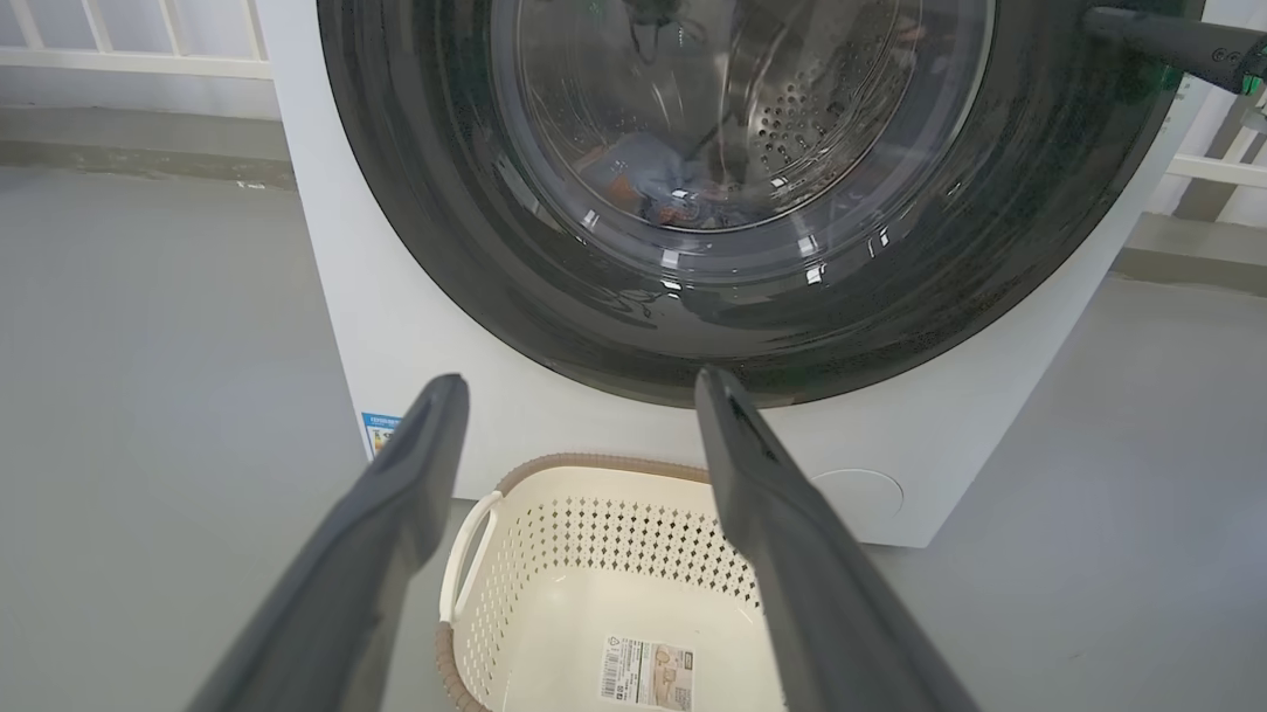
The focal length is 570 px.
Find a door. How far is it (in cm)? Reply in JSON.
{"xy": [414, 173], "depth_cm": 35.5}
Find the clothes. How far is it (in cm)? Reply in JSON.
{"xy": [657, 192], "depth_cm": 40.1}
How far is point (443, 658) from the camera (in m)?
0.346
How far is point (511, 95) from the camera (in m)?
0.366
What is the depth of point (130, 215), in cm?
106.7
